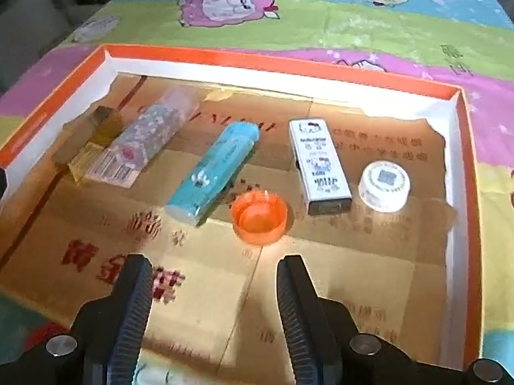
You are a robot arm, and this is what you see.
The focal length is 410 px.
Measured horizontally, which is nearer the right border of the photo: the orange cap at pixel (x=260, y=212) or the white cap at pixel (x=383, y=185)?
A: the white cap
B: the orange cap
Answer: A
Scanning the image right to left, which of the orange cap at pixel (x=260, y=212) or the white cap at pixel (x=383, y=185) would the arm reach last?
A: the white cap
B: the orange cap
Answer: B
